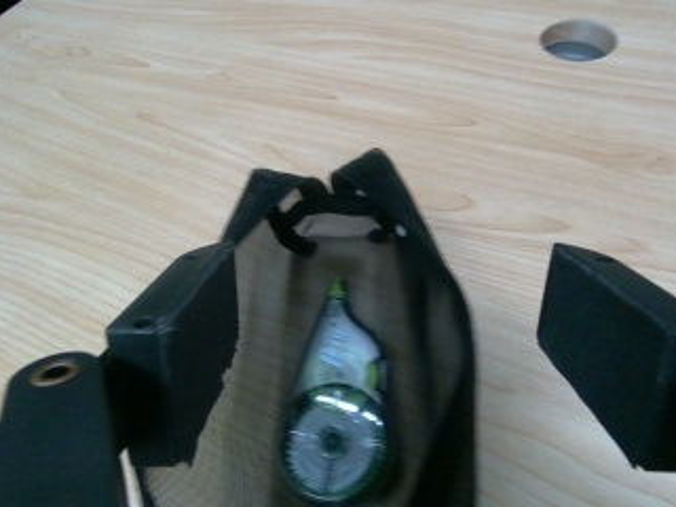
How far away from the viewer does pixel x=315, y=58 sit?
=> Around 355 millimetres
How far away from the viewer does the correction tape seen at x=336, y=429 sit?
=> Around 185 millimetres
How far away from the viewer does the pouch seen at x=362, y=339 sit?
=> Around 208 millimetres
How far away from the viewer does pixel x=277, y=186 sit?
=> Around 194 millimetres
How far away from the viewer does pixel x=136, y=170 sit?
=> Around 315 millimetres
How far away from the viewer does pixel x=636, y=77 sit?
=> Around 290 millimetres
